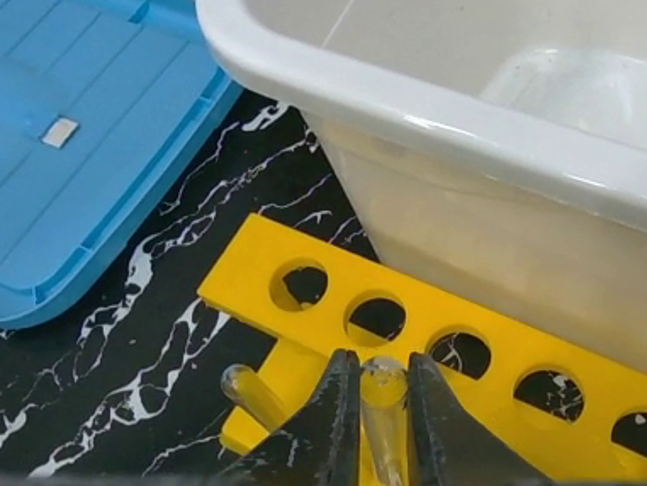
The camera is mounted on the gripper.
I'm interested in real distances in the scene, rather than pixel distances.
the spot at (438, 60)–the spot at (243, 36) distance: 0.160 meters
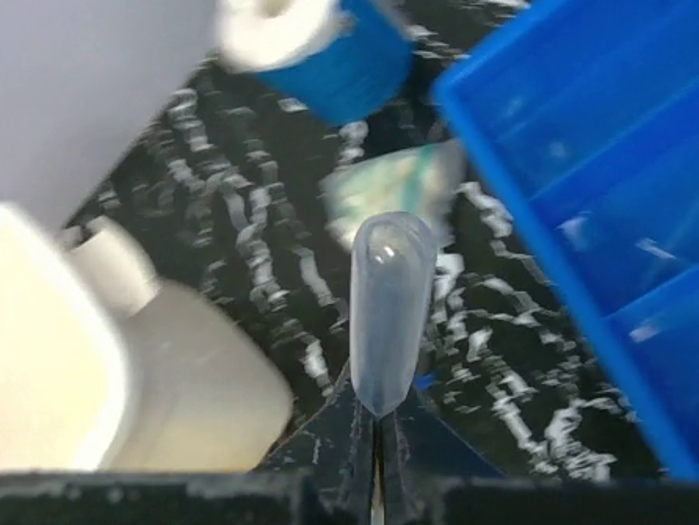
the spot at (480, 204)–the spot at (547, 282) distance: 0.077 meters
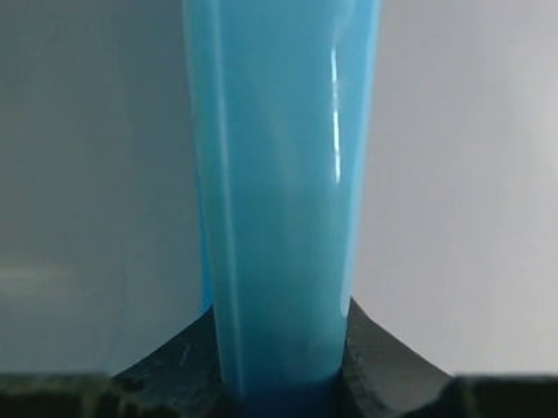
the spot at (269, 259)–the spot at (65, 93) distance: 0.227 meters
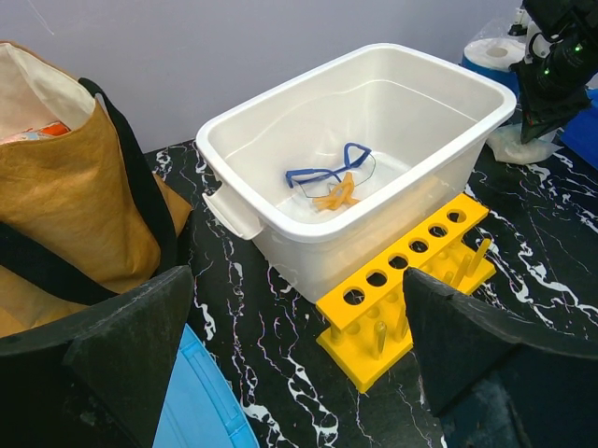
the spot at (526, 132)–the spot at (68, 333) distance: 0.623 meters
